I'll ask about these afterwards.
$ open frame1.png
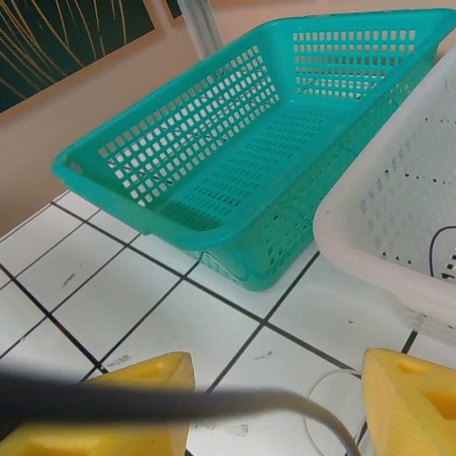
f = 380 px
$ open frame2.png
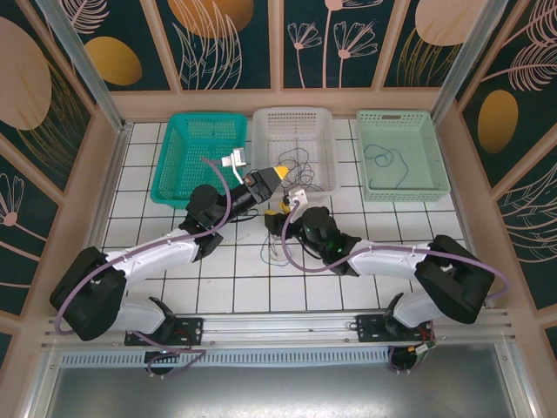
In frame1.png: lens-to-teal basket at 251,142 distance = 48.4 cm
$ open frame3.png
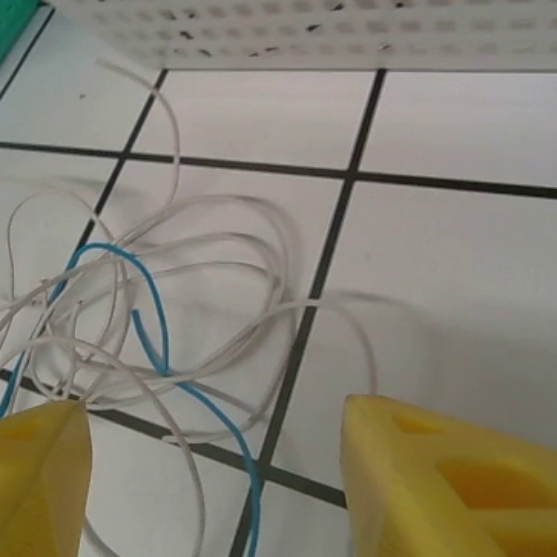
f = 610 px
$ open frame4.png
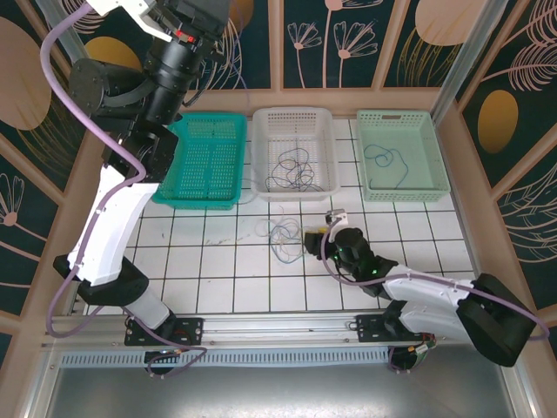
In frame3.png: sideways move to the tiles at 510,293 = right 8.4 cm
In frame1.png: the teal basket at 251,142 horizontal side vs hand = left
